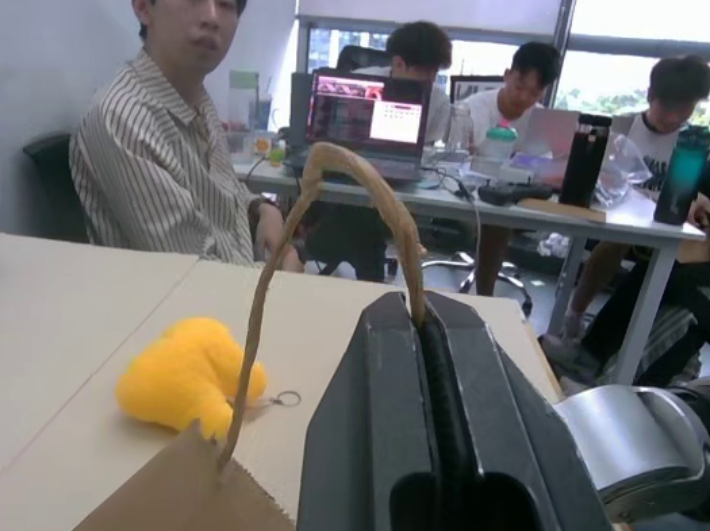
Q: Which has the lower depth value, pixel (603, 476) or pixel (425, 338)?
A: Pixel (425, 338).
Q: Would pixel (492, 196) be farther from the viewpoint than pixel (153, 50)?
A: Yep.
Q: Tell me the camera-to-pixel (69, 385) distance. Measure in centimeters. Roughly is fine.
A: 47 cm.
